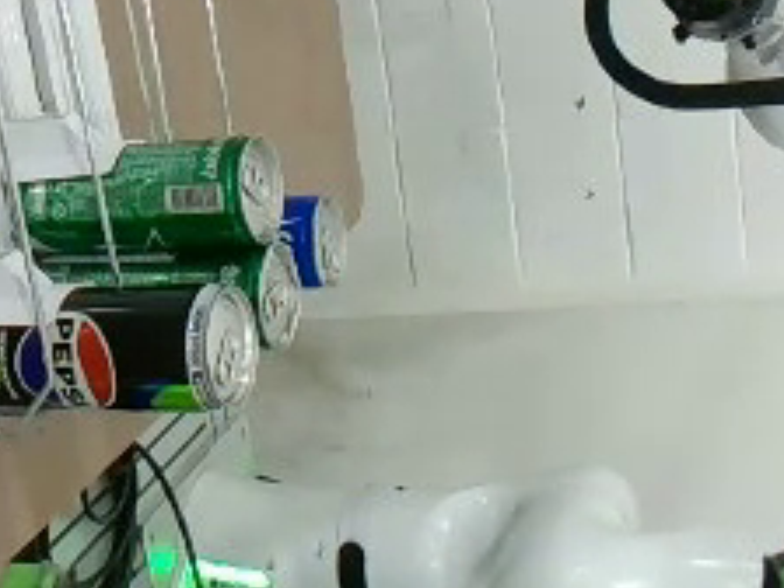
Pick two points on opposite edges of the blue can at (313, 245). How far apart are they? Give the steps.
True size ≈ 4.9 cm
Edge pixels: (313, 197), (313, 288)
Size in pixels = 288 - 197 = 91 px
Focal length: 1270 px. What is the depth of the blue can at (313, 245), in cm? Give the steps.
Depth = focal length * true size / size in pixels = 1270 * 4.9 / 91 = 68.4 cm
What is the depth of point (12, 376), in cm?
55.7
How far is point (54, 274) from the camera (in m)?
0.625
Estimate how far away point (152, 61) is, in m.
0.804
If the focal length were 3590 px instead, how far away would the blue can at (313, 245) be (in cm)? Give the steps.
Depth = focal length * true size / size in pixels = 3590 * 4.9 / 91 = 193.3 cm
